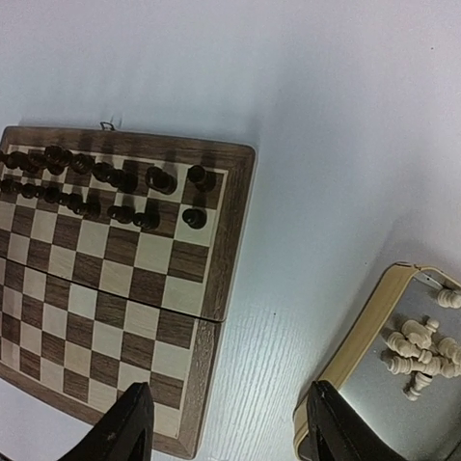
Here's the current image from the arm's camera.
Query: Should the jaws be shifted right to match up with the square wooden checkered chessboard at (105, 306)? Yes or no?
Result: no
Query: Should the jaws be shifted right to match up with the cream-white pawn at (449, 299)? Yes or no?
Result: yes
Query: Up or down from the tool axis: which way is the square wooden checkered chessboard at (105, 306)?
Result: down
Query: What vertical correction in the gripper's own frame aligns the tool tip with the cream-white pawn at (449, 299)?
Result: 0.067 m down
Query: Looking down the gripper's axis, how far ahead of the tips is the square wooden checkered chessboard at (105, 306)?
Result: 0.156 m
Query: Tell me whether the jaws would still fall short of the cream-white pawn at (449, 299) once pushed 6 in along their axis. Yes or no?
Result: no
